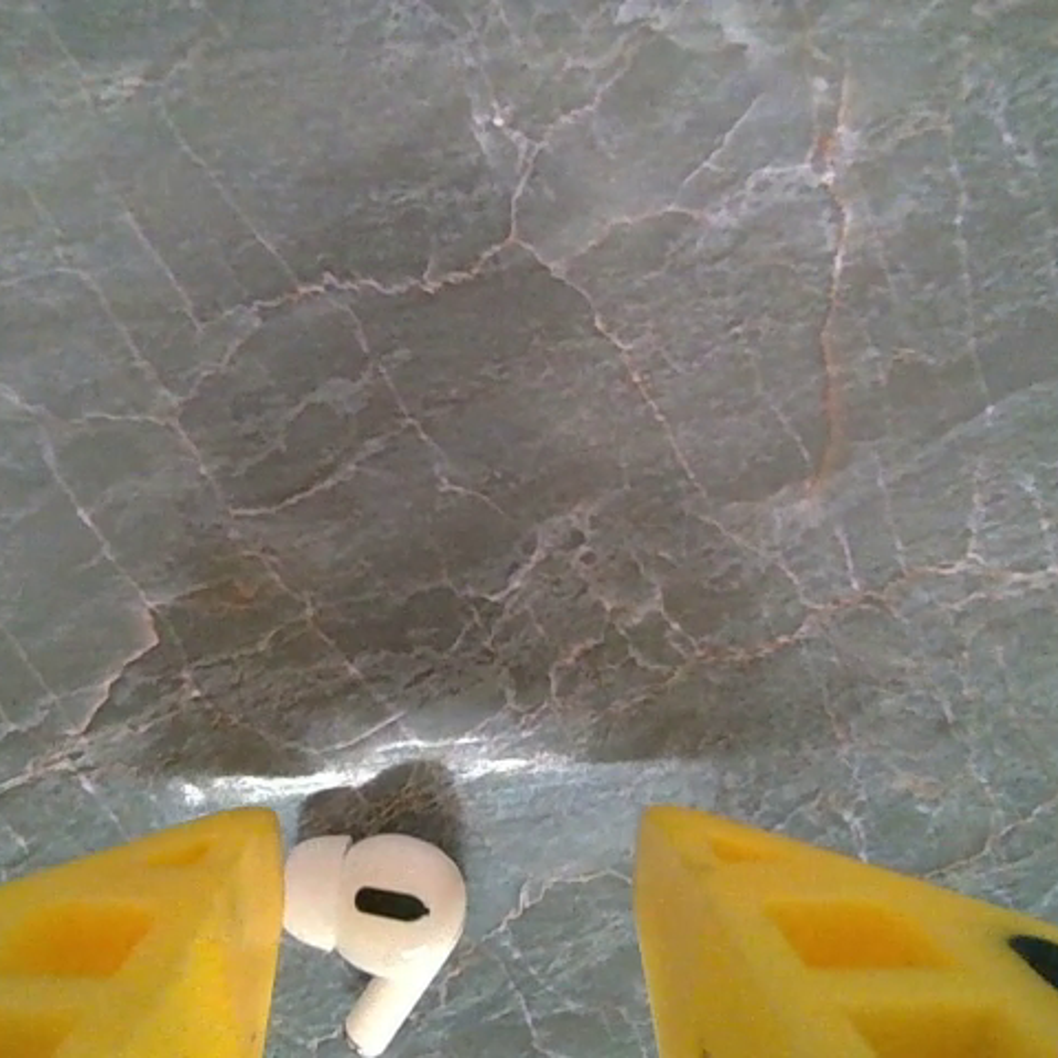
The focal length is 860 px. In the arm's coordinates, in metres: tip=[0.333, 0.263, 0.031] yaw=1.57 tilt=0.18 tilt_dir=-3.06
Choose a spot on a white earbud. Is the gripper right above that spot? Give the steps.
White earbud: pixel (382, 902)
Spot straight below the gripper: (460, 781)
Gap right in the image ≈ -0.009 m
Gap up in the image ≈ -0.011 m
Image right, in the arm's axes = (cos(yaw), sin(yaw)) = (cos(1.57), sin(1.57)) = (0.001, 1.000)
Image up, in the arm's axes = (-sin(yaw), cos(yaw)) = (-1.000, 0.001)
Move = gap right × image right + gap up × image up = -0.009 × (0.001, 1.000) + (-0.011) × (-1.000, 0.001) = (0.011, -0.009) m
Goal = tip + move = (0.333, 0.263) + (0.011, -0.009) = (0.344, 0.254) m
Distance to move = √(0.011² + (-0.009)²) = 0.014 m
Lined up (within 0.02 m)? 0.014 < 0.02, so yes
